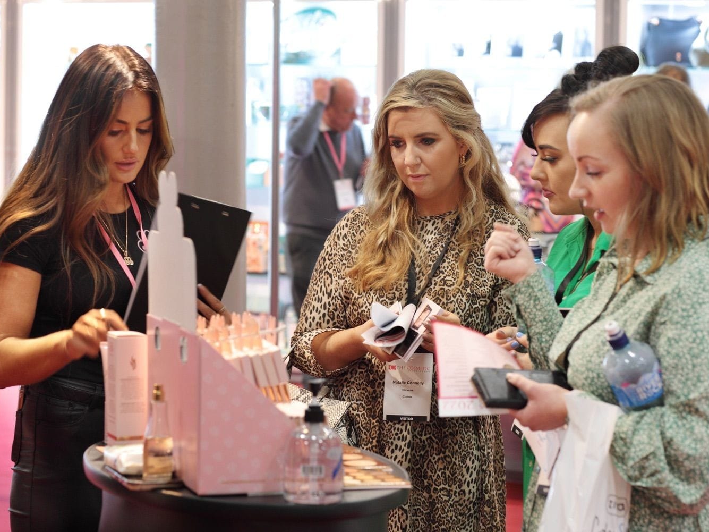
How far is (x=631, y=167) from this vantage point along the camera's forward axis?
161 centimetres

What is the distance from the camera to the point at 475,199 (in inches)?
103

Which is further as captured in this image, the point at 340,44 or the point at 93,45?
the point at 340,44

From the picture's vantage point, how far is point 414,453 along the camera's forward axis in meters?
2.51

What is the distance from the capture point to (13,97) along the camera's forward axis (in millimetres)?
6726

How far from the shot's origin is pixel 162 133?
7.95ft

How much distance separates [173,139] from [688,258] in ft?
7.44

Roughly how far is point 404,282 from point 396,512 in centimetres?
65

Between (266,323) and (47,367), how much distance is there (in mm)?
575

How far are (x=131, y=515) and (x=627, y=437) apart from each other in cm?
92

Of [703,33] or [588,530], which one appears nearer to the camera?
[588,530]

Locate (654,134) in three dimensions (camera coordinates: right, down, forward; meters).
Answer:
(0.54, -0.24, 1.59)

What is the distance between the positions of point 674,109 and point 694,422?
1.83 ft

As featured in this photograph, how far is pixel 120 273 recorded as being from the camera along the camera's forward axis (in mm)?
2252

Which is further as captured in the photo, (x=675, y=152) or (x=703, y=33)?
(x=703, y=33)

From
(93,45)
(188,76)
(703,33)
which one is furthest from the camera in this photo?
(703,33)

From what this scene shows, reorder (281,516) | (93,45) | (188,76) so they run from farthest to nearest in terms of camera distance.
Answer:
1. (188,76)
2. (93,45)
3. (281,516)

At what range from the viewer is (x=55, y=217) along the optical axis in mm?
2183

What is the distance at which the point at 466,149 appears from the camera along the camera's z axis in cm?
262

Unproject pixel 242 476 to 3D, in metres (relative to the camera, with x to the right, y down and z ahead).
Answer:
(-0.20, 0.38, 1.58)

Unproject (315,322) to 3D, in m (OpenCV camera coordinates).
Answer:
(-0.12, 0.17, 2.63)

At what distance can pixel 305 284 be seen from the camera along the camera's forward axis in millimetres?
6261

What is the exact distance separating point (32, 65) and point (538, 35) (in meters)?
3.78
